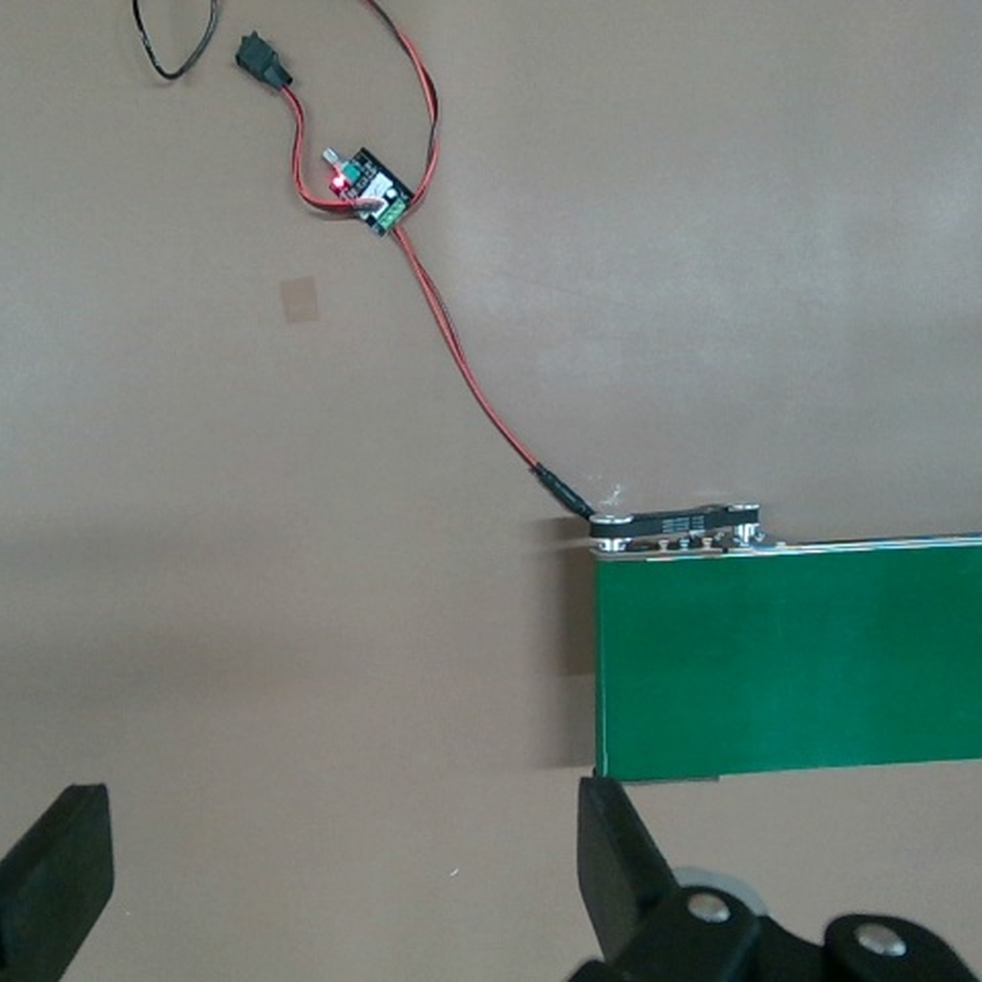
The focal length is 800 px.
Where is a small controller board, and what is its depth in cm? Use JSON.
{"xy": [359, 179], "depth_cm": 52.5}
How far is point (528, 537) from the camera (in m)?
0.57
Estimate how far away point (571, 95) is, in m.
0.53
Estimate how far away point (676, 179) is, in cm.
54.1
